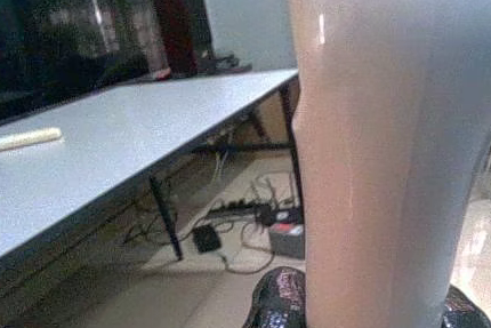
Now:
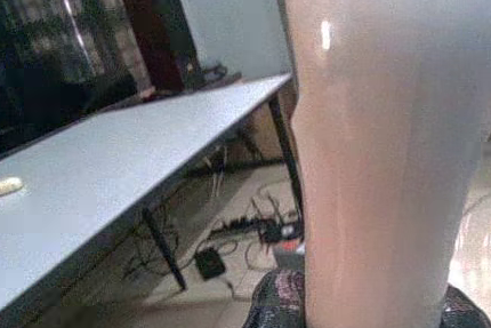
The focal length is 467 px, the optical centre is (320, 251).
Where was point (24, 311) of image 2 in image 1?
[78, 227]
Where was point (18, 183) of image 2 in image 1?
[58, 133]
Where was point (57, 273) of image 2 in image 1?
[104, 202]
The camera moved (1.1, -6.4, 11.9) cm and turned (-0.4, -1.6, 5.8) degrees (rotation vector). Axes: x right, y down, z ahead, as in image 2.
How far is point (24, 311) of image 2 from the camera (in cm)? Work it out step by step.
In image 1: (78, 227)
Lens distortion: small
Without the rotation = (78, 227) rotated by (0.4, 1.6, -5.8) degrees = (93, 248)
Parallax in x = 93 − 24 = 69 px
Pixels from centre = 93 − 320 = -227 px
Depth = (focal length × move right − pixels from centre × move ahead) ÷ parallax = (467 × 1.1 − (-227) × 11.9) ÷ 69 = (513.7 − (-2701.3)) ÷ 69 = 3215 ÷ 69 = 46.6 cm
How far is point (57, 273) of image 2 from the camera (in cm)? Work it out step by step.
In image 1: (104, 202)
Lens distortion: small
Without the rotation = (104, 202) rotated by (0.4, 1.6, -5.8) degrees = (116, 221)
Parallax in x = 116 − 57 = 59 px
Pixels from centre = 116 − 320 = -204 px
Depth = (focal length × move right − pixels from centre × move ahead) ÷ parallax = (467 × 1.1 − (-204) × 11.9) ÷ 59 = (513.7 − (-2427.6)) ÷ 59 = 2941.3 ÷ 59 = 49.9 cm
